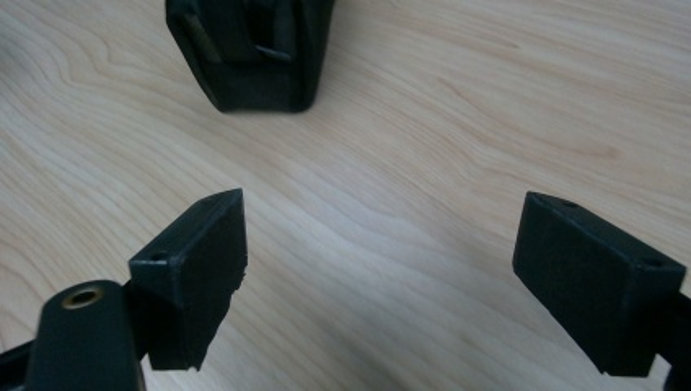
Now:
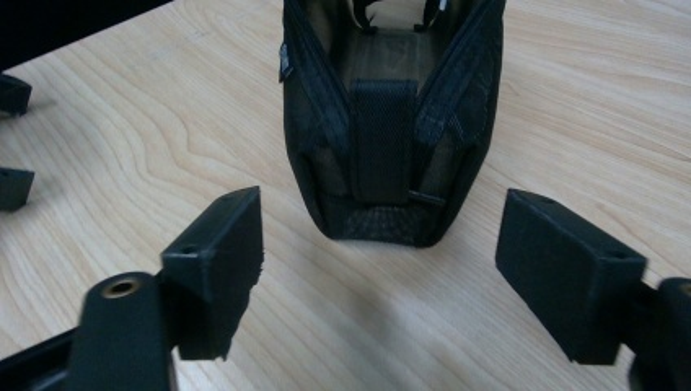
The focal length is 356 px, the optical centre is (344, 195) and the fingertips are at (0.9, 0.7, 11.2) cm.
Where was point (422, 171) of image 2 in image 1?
[270, 30]
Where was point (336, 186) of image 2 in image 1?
[212, 54]
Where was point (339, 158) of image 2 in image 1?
[202, 22]
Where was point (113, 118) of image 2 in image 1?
[38, 41]
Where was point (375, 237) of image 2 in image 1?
[255, 104]
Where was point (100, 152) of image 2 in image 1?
[26, 67]
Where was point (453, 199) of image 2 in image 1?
[305, 62]
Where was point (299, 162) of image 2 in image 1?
[174, 26]
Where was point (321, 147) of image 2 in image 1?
[189, 14]
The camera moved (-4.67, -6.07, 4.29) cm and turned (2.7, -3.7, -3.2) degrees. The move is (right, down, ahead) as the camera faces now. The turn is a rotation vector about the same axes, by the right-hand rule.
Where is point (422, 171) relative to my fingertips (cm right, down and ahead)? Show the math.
Same point in image 1: (270, 30)
Lens distortion: small
With the camera's turn undone = (270, 30) rotated by (-2.7, 3.7, 3.2) degrees = (303, 48)
Parallax in y = 48 - 171 = -123 px
Pixels from centre = 48 - 195 = -147 px
Depth = (focal length · move down - pixels from centre · move ahead) / parallax = (356 · (-6.07) - (-147) · 4.29) / (-123) = (-2160.92 - (-630.63)) / (-123) = -1530.29 / (-123) = 12.4 cm
Right of the camera = (x - centre x) · depth / focal length = (422 - 344) · 12.4 / 356 = 2.7 cm
Down from the camera = (y - centre y) · depth / focal length = (171 - 195) · 12.4 / 356 = -0.8 cm
From the fingertips = (right, down, depth) - fingertips = (2.7, -0.8, 12.4) - (0.9, 0.7, 11.2) = (1.8, -1.5, 1.2) cm
Would closing now pinch that exact spot? no
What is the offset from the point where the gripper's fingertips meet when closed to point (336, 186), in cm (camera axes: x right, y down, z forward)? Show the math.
Same point in image 1: (212, 54)
Lens distortion: small
With the camera's turn undone = (212, 54) rotated by (-2.7, 3.7, 3.2) degrees = (247, 70)
Parallax in y = 70 - 186 = -116 px
Pixels from centre = 70 - 195 = -125 px
Depth = (focal length · move down - pixels from centre · move ahead) / parallax = (356 · (-6.07) - (-125) · 4.29) / (-116) = (-2160.92 - (-536.25)) / (-116) = -1624.67 / (-116) = 14.0 cm
Right of the camera = (x - centre x) · depth / focal length = (336 - 344) · 14.0 / 356 = -0.3 cm
Down from the camera = (y - centre y) · depth / focal length = (186 - 195) · 14.0 / 356 = -0.4 cm
From the fingertips = (right, down, depth) - fingertips = (-0.3, -0.4, 14.0) - (0.9, 0.7, 11.2) = (-1.2, -1.1, 2.8) cm
Would closing now pinch that exact spot? no
